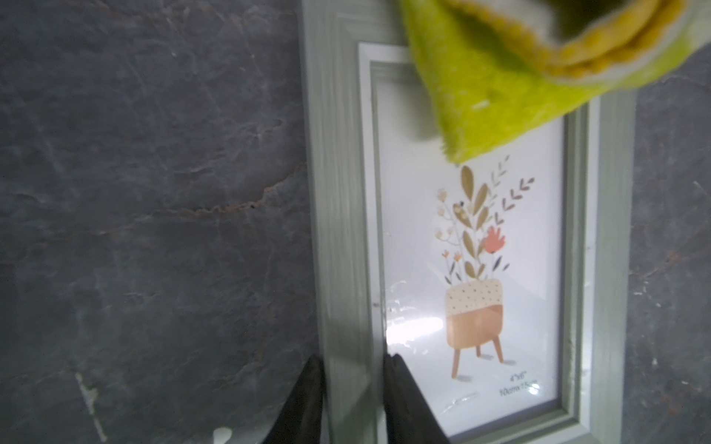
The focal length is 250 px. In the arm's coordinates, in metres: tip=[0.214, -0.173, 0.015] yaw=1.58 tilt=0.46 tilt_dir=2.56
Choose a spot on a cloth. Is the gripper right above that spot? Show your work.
Cloth: at (481, 76)
Where the gripper would land: (353, 364)
Error right in the picture ≈ 0.035 m
Error up in the picture ≈ 0.094 m
Picture right, in the arm's axes = (cos(yaw), sin(yaw)) = (cos(1.58), sin(1.58)) = (-0.009, 1.000)
Picture up, in the arm's axes = (-sin(yaw), cos(yaw)) = (-1.000, -0.009)
Move = error right × picture right + error up × picture up = 0.035 × (-0.009, 1.000) + 0.094 × (-1.000, -0.009) = (-0.094, 0.034) m
Target = tip + move = (0.214, -0.173) + (-0.094, 0.034) = (0.120, -0.139) m
Distance to move = √((-0.094)² + 0.034²) = 0.100 m
Lined up (within 0.02 m)? 0.100 ≥ 0.02, so no
